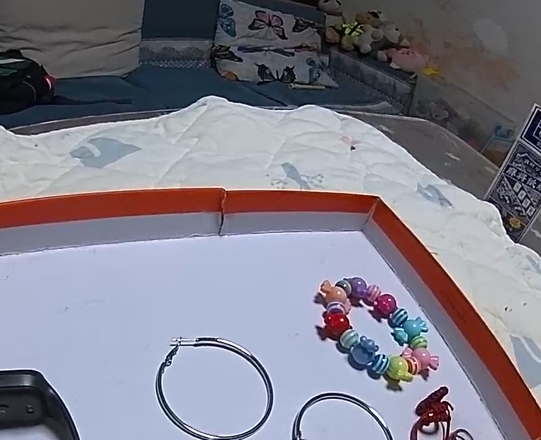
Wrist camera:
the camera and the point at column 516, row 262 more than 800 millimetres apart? No.
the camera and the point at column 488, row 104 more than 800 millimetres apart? Yes.
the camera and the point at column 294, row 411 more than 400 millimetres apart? No.
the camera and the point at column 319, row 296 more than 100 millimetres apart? Yes.
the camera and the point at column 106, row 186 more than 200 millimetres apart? Yes.
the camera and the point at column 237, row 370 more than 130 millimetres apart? Yes.
